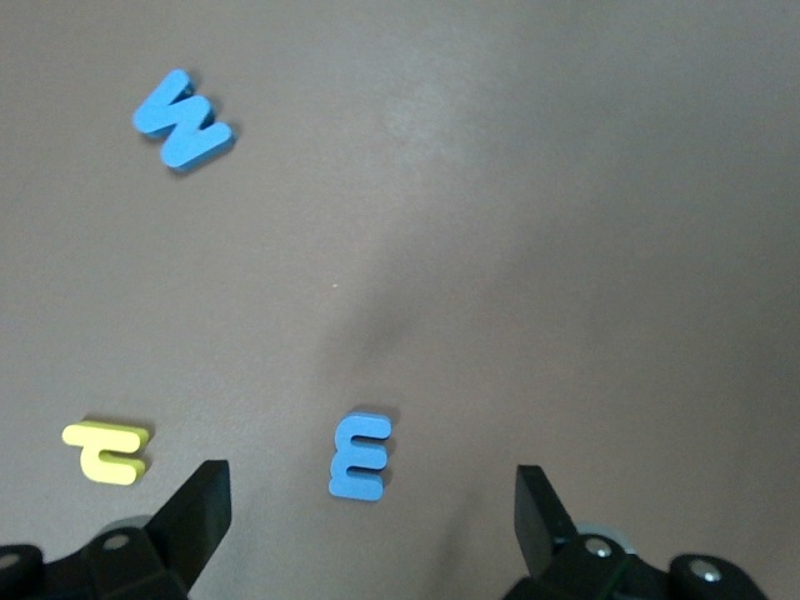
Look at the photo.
(1) how far the small blue E-like letter at pixel (x=361, y=455) from gripper fingers
A rough figure will do. Spell it out.
Solution: Five centimetres.
